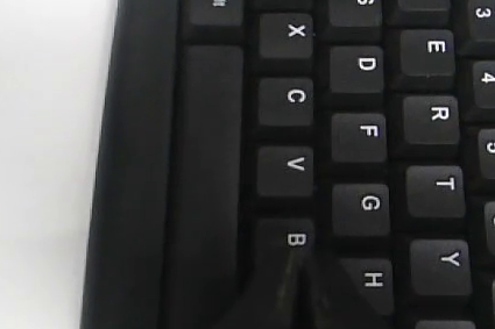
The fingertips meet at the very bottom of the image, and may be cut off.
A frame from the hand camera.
- the keyboard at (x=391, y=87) from gripper fingertips (inches): 3
